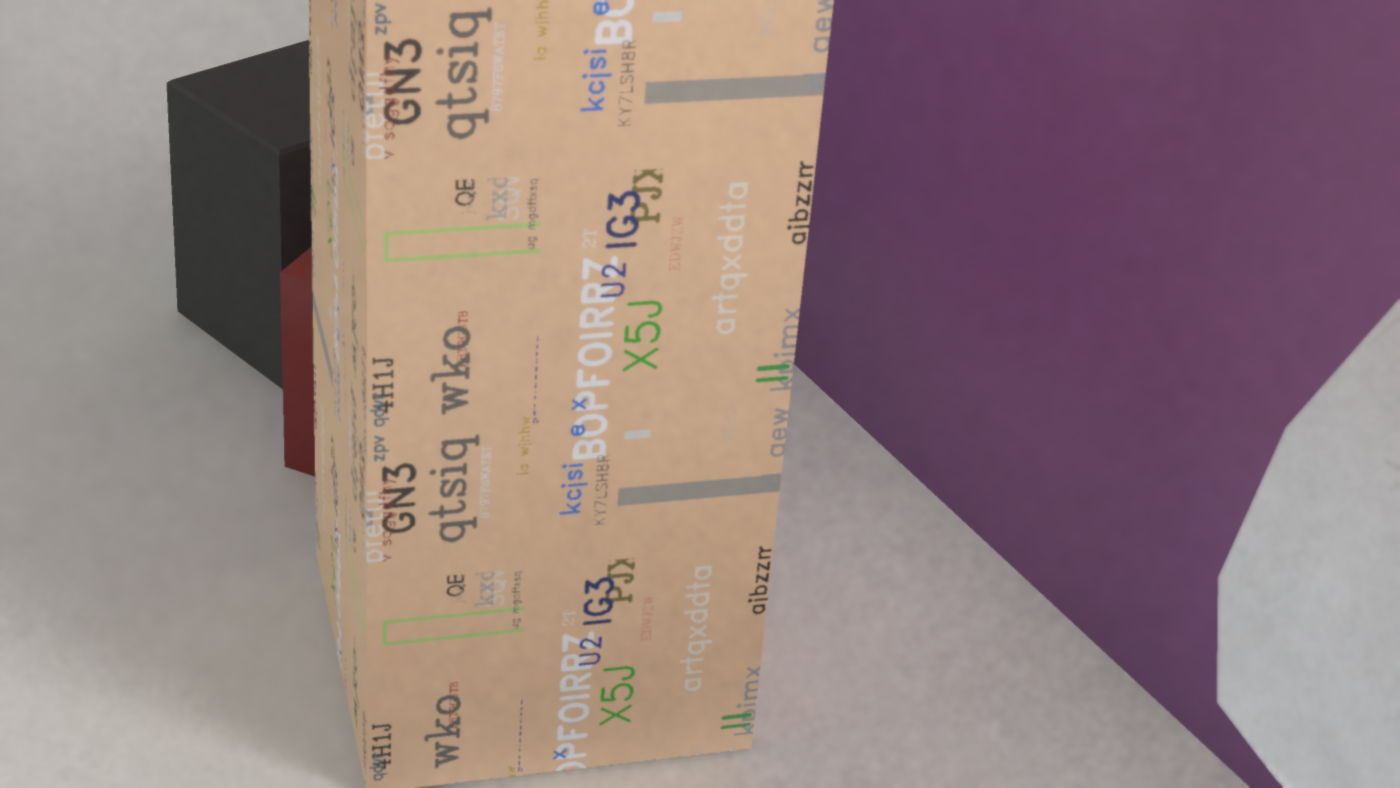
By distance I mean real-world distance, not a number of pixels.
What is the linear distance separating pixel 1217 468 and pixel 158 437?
0.22 meters

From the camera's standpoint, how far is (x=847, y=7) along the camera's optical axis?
0.50m

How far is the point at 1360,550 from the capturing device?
0.25 m

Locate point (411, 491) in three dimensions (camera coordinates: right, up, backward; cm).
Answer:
(-4.5, -1.5, -38.9)

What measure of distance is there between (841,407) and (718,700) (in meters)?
0.12

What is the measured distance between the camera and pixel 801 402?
0.54 meters

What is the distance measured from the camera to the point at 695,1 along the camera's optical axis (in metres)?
0.35

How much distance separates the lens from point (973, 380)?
19.20 inches

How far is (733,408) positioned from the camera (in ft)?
1.30

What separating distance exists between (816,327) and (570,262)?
0.556 feet

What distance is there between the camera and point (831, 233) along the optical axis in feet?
1.71

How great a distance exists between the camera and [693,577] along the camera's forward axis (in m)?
0.41

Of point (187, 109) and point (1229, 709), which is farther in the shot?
point (187, 109)

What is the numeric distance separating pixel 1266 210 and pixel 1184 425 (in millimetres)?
48

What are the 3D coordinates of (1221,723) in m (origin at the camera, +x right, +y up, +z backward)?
(0.093, -0.059, -0.443)

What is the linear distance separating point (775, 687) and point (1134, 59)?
13.0cm

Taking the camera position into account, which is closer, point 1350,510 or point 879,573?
point 1350,510

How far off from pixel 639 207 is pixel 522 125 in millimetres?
24

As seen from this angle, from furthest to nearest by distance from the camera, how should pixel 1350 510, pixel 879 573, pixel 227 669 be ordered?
pixel 879 573
pixel 227 669
pixel 1350 510

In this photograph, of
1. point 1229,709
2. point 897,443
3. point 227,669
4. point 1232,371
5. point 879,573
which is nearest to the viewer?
point 1229,709

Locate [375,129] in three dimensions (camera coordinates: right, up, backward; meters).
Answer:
(-0.046, 0.038, -0.353)

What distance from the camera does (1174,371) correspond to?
432 millimetres
